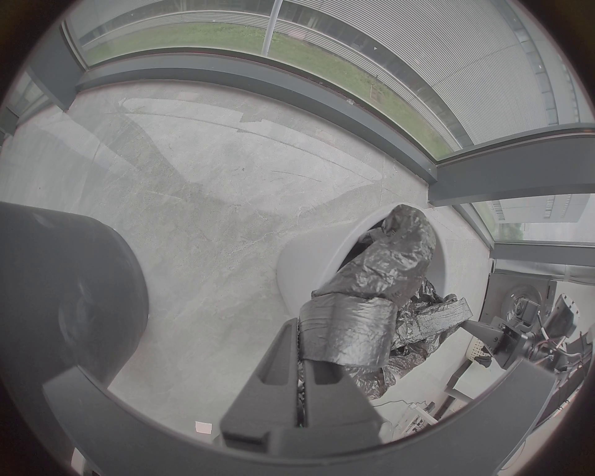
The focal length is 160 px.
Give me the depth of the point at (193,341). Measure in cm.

28.3 centimeters.

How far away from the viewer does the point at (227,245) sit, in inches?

12.2 inches.

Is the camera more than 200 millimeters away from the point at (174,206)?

Yep.

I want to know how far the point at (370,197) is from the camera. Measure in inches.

16.6 inches.

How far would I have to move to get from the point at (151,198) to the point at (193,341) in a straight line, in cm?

32.4 centimeters.

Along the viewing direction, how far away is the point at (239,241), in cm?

31.7 centimeters.

